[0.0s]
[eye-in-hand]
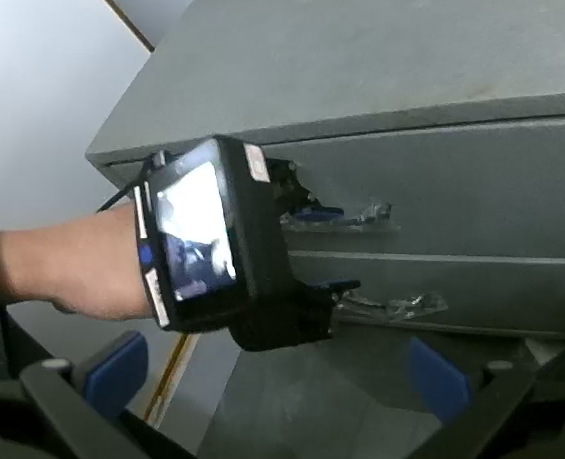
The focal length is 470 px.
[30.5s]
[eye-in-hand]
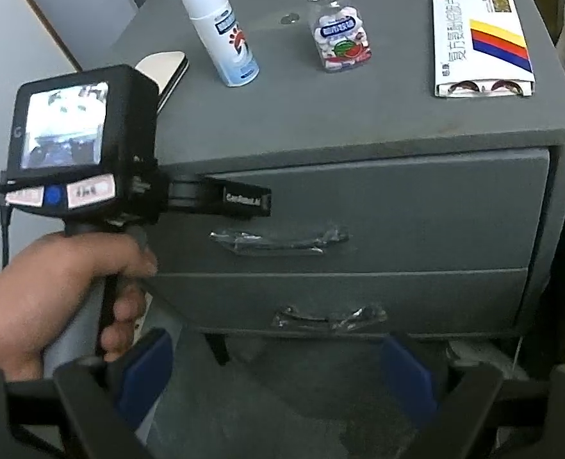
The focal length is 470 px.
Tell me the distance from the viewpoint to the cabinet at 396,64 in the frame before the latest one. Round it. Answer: 33 centimetres
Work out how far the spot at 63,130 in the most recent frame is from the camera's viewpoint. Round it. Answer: 23 centimetres
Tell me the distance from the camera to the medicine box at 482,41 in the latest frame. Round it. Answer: 35 centimetres
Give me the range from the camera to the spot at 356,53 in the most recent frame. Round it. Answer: 38 centimetres
